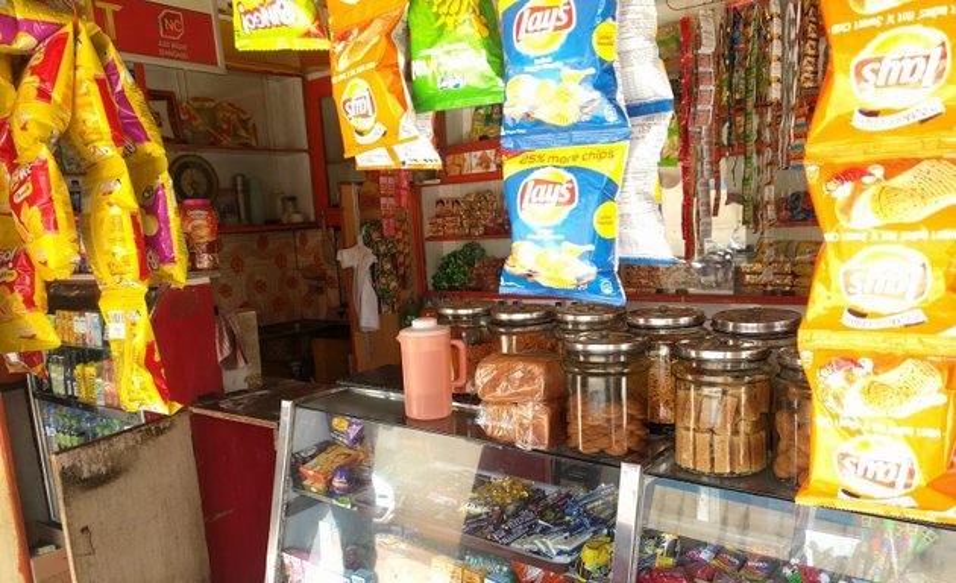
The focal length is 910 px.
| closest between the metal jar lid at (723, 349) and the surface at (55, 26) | The metal jar lid at (723, 349). |
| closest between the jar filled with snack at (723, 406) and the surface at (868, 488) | The surface at (868, 488). |
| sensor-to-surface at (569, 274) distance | 1.34m. |
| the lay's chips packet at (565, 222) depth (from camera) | 1.34m. |
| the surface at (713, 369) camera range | 1.24m. |
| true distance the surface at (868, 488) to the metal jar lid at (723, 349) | 0.26m. |
